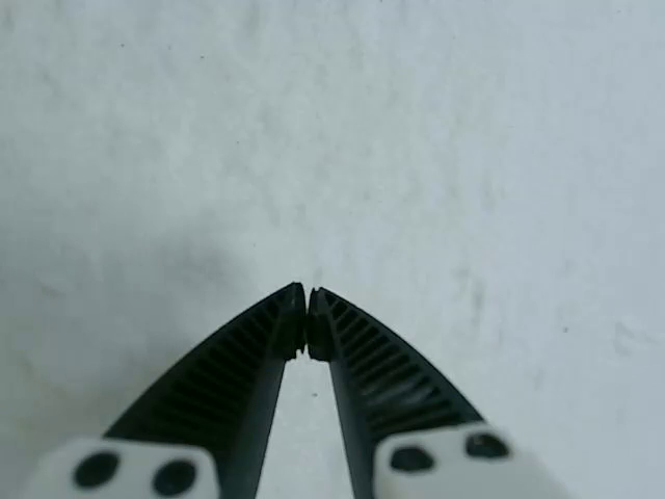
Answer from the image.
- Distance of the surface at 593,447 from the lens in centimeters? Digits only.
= 21.3
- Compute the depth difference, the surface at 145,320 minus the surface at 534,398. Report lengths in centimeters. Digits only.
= -5.7
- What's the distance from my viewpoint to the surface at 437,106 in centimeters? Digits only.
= 20.2
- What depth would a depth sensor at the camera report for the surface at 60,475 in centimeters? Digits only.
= 7.1
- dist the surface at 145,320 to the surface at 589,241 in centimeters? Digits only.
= 20.1
